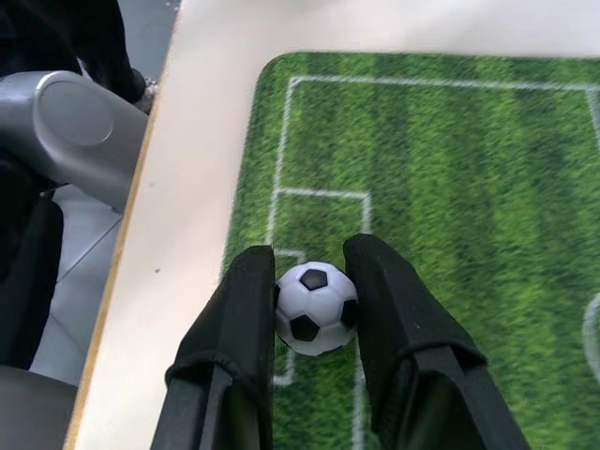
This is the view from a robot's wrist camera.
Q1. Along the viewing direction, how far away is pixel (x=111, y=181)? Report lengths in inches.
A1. 13.2

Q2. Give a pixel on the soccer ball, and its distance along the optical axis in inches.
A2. (x=315, y=306), 3.1 inches

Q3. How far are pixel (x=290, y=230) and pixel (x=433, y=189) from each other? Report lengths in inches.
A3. 1.9

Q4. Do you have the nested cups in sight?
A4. No.

